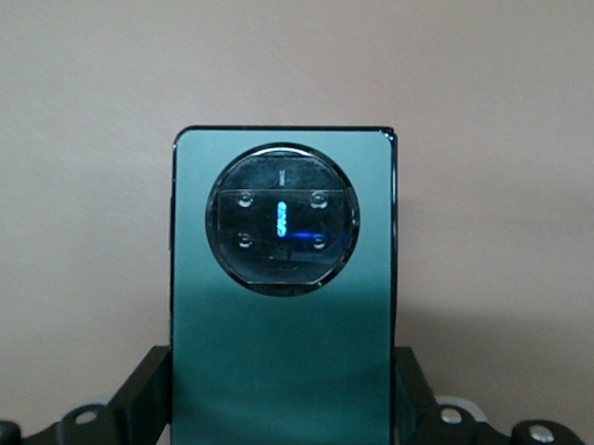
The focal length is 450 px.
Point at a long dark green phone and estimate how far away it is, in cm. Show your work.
Position in the image: (284, 252)
Endpoints: (172, 297), (394, 298)
Span in pixels = sqrt((394 - 172)^2 + (298 - 297)^2) = 222 px
True span ≈ 6.8 cm
Distance = focal length * true span / span in pixels = 450 * 6.8 / 222 = 13.8 cm
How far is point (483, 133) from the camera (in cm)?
23.3
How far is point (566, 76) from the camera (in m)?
0.24
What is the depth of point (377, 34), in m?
0.23
